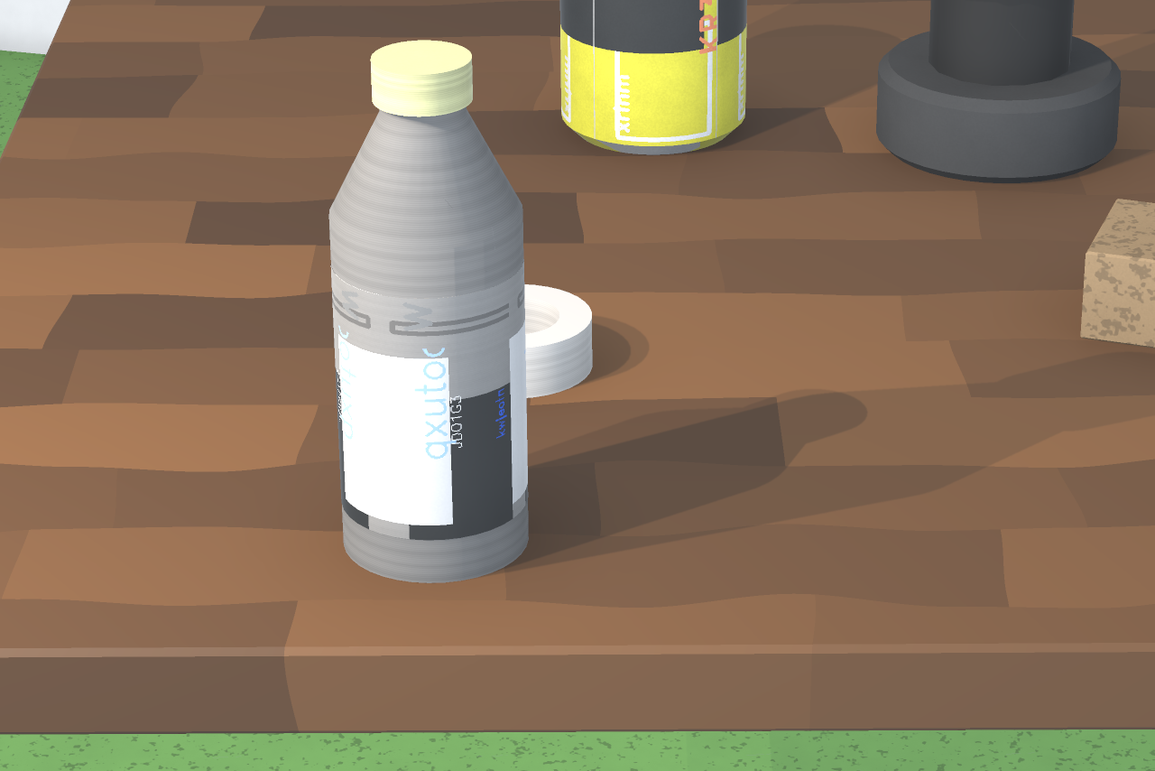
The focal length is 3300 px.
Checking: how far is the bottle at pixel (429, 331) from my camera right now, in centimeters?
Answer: 98.0 cm
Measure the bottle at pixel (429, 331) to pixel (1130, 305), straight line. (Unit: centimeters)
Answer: 30.1 cm
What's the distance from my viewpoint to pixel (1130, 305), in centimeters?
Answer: 116.2 cm
